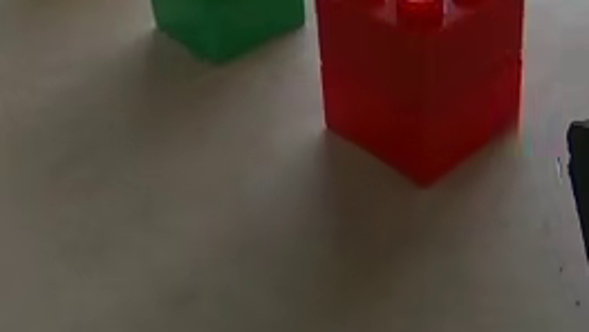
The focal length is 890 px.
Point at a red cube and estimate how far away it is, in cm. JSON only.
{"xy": [422, 52], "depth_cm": 17.3}
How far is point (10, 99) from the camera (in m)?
0.241
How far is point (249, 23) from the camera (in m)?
0.239
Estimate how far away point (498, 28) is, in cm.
18.2
